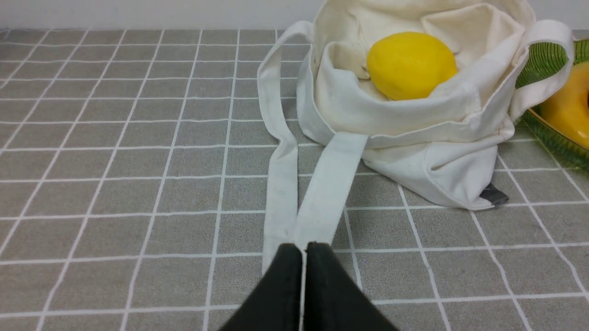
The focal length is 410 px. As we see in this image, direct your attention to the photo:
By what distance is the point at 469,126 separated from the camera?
12.16 inches

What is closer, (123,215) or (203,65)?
(123,215)

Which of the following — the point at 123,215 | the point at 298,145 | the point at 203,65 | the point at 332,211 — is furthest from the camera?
the point at 203,65

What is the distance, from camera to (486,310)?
0.834ft

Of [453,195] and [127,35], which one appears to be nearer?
[453,195]

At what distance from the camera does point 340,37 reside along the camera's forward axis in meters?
0.416

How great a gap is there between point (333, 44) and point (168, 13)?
0.249m

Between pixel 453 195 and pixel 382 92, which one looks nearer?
pixel 453 195

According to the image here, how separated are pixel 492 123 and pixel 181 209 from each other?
0.248 m

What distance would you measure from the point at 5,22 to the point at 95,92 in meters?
0.211

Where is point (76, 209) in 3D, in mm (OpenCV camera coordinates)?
(-161, 28, 306)

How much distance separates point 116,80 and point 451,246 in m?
0.363

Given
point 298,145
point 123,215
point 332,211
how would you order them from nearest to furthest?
point 332,211 < point 123,215 < point 298,145

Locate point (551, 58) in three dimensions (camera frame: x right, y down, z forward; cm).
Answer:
(20.2, -8.9, 33.0)

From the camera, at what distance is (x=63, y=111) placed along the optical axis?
1.293ft

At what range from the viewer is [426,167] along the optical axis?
304mm

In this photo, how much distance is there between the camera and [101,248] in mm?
281

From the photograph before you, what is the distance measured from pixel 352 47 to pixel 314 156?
138mm

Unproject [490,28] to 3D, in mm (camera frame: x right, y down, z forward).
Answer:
(176, -129, 378)

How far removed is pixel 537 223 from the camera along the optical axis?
30.7 centimetres

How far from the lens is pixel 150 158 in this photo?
349mm

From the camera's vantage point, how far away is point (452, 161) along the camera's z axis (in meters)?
0.315

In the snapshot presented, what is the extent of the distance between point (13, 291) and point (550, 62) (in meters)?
0.417
